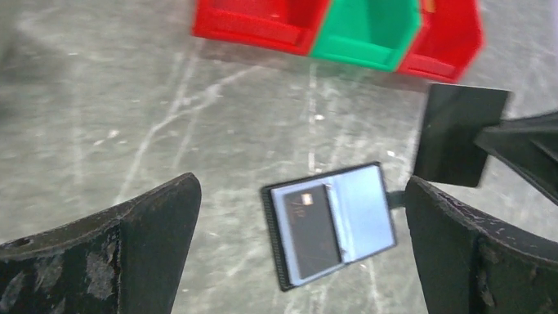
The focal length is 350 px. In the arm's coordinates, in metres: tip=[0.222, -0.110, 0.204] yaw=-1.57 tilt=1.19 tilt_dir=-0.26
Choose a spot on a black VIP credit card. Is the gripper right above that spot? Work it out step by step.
Black VIP credit card: pixel (307, 206)
Spot straight below the gripper: (189, 200)
Error right in the image ≈ 0.116 m
Error up in the image ≈ -0.002 m
Image right, in the arm's axes = (cos(yaw), sin(yaw)) = (cos(-1.57), sin(-1.57)) = (0.001, -1.000)
Image up, in the arm's axes = (-sin(yaw), cos(yaw)) = (1.000, 0.001)
Move = error right * image right + error up * image up = 0.116 * (0.001, -1.000) + (-0.002) * (1.000, 0.001) = (-0.002, -0.116) m
Target = tip + move = (0.222, -0.110) + (-0.002, -0.116) = (0.220, -0.226) m
Length of the move = sqrt((-0.002)^2 + (-0.116)^2) = 0.116 m
Lined up (within 0.02 m)? 0.116 >= 0.02, so no
